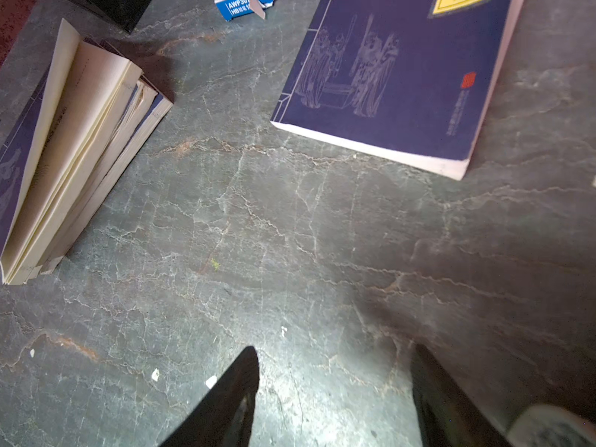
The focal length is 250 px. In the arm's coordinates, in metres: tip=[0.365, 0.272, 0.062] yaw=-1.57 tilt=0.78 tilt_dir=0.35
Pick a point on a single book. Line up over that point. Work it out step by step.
Single book: at (398, 77)
Where the gripper would land: (362, 339)
Offset right in the image ≈ 0.029 m
Offset up in the image ≈ 0.139 m
Image right, in the arm's axes = (cos(yaw), sin(yaw)) = (cos(-1.57), sin(-1.57)) = (0.001, -1.000)
Image up, in the arm's axes = (-sin(yaw), cos(yaw)) = (1.000, 0.001)
Move = offset right × image right + offset up × image up = 0.029 × (0.001, -1.000) + 0.139 × (1.000, 0.001) = (0.139, -0.029) m
New position = tip + move = (0.365, 0.272) + (0.139, -0.029) = (0.504, 0.243) m
Length of the move = √(0.139² + (-0.029)²) = 0.142 m
Lined up already (within 0.02 m)? 0.142 ≥ 0.02, so no
